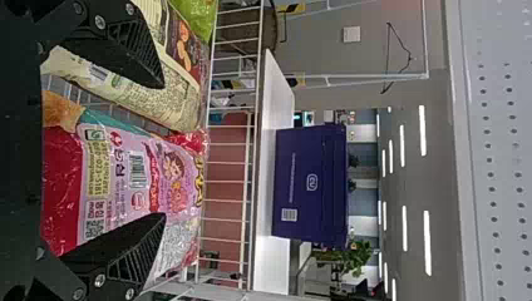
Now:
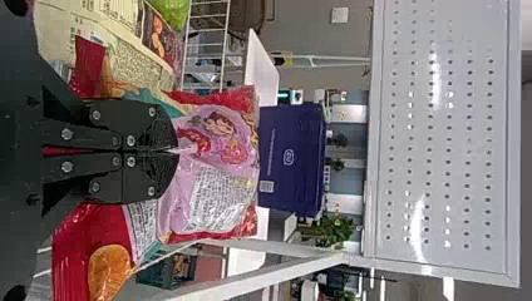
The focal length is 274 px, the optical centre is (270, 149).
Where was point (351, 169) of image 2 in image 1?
[364, 190]
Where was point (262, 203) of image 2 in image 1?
[282, 233]
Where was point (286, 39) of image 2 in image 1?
[298, 60]
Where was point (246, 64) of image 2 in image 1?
[264, 85]
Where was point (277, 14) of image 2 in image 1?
[289, 37]
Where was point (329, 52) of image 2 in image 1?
[343, 71]
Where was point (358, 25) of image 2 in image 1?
[372, 43]
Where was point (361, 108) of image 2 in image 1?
[370, 128]
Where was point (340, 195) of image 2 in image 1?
[354, 216]
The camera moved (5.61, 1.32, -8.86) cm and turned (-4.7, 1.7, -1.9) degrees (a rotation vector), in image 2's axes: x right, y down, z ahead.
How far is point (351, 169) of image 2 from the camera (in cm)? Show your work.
Match in image 1: (364, 190)
Lens distortion: small
Without the rotation = (364, 190) rotated by (4.7, -1.7, 1.9) degrees = (353, 170)
Parallax in x = 353 − 351 = 2 px, too small to triangulate
Depth by eye ≈ 969.8 cm
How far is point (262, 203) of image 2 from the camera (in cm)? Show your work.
Match in image 1: (282, 233)
Lens distortion: small
Without the rotation = (282, 233) rotated by (4.7, -1.7, 1.9) degrees = (271, 209)
Parallax in x = 271 − 262 = 9 px, too small to triangulate
Depth by eye ≈ 129.7 cm
